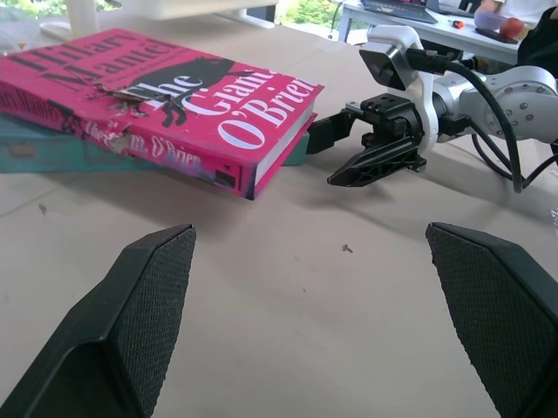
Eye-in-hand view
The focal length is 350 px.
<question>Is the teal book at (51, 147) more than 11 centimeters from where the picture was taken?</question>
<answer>Yes</answer>
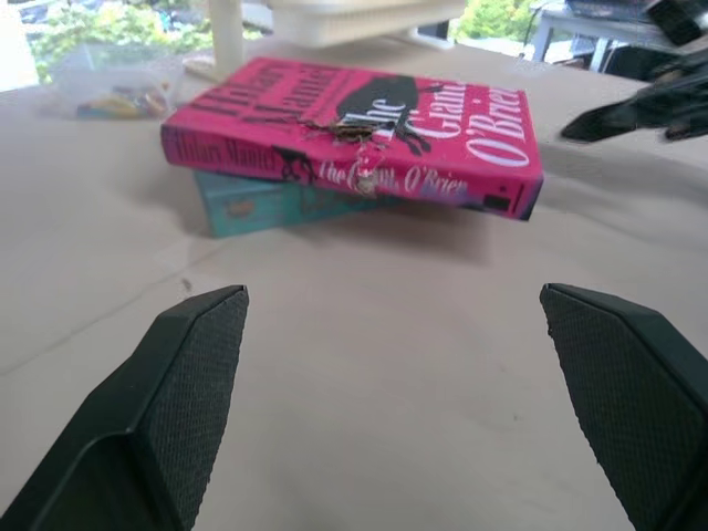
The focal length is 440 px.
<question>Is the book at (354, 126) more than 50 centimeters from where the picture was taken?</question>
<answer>No</answer>
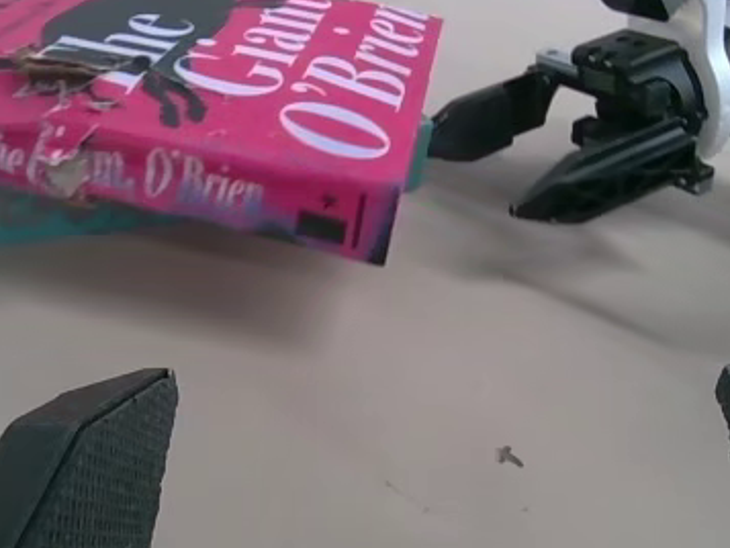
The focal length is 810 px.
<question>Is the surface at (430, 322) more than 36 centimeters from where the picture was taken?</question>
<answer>No</answer>
